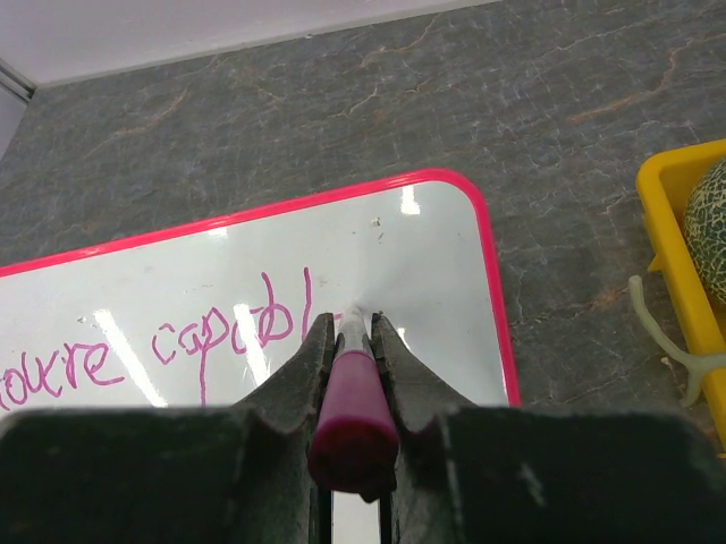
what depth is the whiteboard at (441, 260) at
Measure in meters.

about 0.211 m

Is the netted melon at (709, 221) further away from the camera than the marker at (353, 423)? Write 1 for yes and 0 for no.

1

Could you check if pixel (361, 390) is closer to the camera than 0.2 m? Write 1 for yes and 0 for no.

1

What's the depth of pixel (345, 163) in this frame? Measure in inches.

about 18.0 in

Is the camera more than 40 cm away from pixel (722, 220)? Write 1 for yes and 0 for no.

0

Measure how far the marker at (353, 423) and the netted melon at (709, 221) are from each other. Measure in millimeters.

about 267 mm

